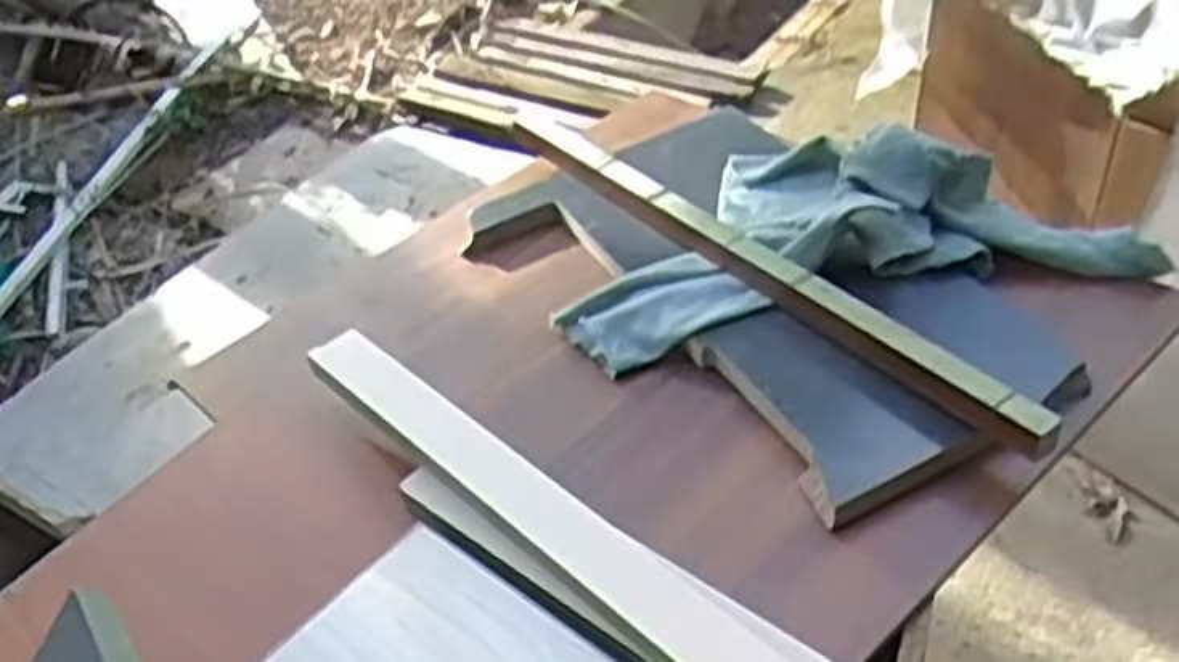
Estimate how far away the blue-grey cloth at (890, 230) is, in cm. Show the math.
Opposite edges: (564, 335), (1134, 229)
Physical size ~ 37.3 cm
Size in pixels = sqrt((1134 - 564)**2 + (335 - 229)**2) = 580 px
Focal length ~ 1150 px
Distance from the camera = focal length * physical size / size in pixels = 1150 * 37.3 / 580 = 74.0 cm
